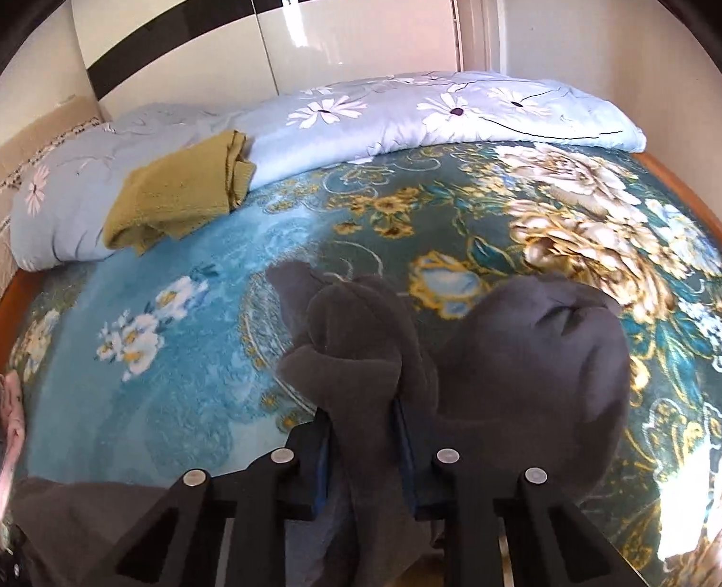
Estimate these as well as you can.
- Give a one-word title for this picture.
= Laundry
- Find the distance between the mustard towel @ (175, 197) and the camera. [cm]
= 36.5
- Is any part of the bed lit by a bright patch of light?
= Yes, at the lower right.
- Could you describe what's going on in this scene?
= Two black grippers are holding up a bunched piece of dark grey fabric over a bed with a teal and green floral cover. A pale blue bedding roll with daisies lies across the far end, with a folded mustard cloth on top of it. Behind the bed are glossy cream panels with a dark curved stripe.
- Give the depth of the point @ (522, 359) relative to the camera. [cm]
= 16.4
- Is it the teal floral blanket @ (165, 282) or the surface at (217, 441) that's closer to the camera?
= surface at (217, 441)
